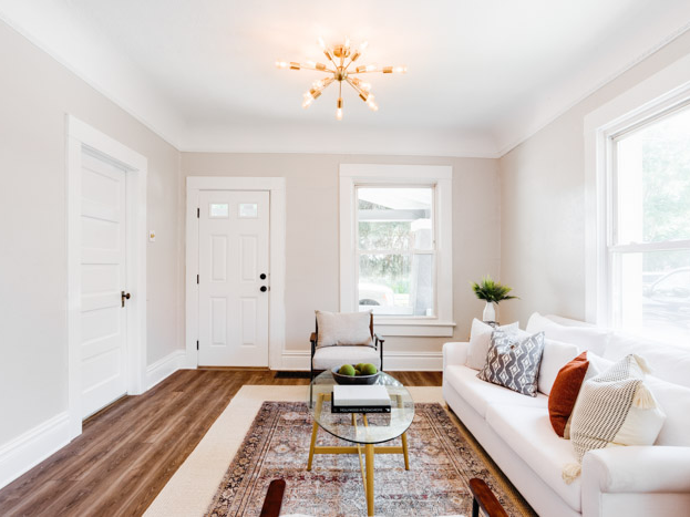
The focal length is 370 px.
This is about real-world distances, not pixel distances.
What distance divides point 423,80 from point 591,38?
1227 millimetres

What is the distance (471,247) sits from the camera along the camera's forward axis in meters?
4.41

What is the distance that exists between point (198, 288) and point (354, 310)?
6.01ft

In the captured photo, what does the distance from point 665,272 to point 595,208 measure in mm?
667

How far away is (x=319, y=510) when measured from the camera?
1.83m

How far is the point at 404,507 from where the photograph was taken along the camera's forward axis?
6.04ft

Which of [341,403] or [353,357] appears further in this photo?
[353,357]

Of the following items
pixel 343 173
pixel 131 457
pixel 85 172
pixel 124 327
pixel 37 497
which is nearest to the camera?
pixel 37 497

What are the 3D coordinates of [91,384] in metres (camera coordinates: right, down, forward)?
(-1.98, 0.99, 2.92)

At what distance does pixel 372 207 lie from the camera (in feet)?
14.8

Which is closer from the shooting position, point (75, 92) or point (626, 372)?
point (626, 372)

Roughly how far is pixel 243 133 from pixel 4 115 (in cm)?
246

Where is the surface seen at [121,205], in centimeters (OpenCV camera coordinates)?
(-198, -47, 330)

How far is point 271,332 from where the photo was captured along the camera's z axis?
169 inches

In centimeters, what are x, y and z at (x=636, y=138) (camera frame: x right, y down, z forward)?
(197, -81, 249)

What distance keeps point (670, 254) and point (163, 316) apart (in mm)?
4274

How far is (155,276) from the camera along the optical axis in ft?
12.3

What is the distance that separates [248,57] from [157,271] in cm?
225

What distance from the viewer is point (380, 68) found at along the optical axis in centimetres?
301

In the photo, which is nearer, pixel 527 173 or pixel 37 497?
pixel 37 497

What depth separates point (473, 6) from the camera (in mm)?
2285

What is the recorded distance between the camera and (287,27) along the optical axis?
2.49m

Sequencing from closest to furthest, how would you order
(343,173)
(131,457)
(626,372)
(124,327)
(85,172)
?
(626,372), (131,457), (85,172), (124,327), (343,173)
